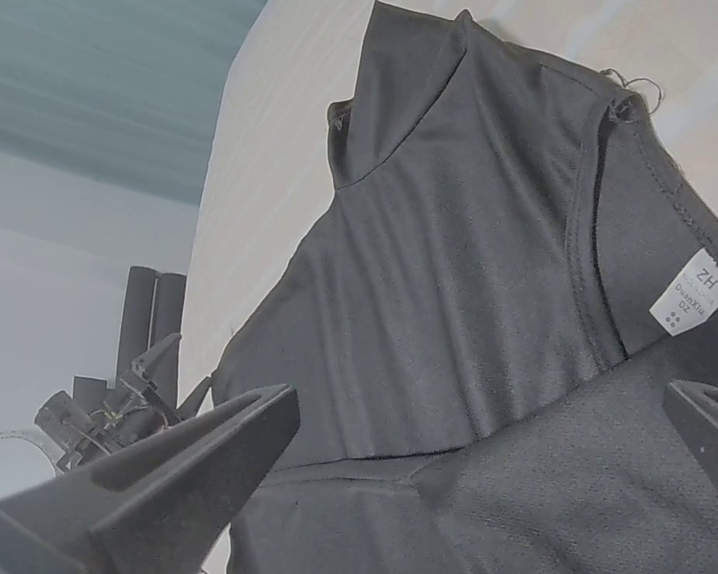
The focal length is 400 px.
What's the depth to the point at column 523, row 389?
Approximately 6.6 in.
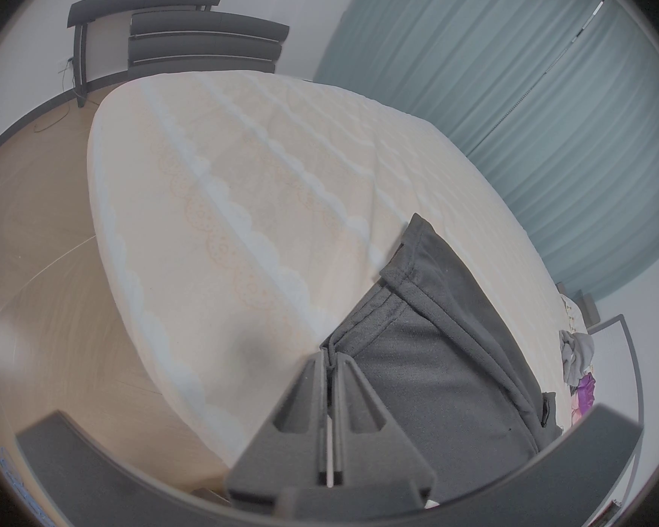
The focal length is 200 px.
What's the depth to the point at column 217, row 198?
Approximately 4.6 in.
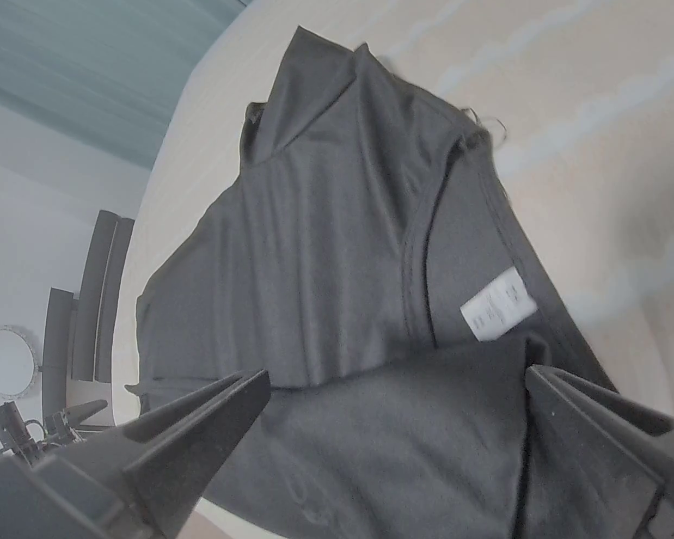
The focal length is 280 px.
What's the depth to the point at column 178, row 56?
Approximately 51.8 in.
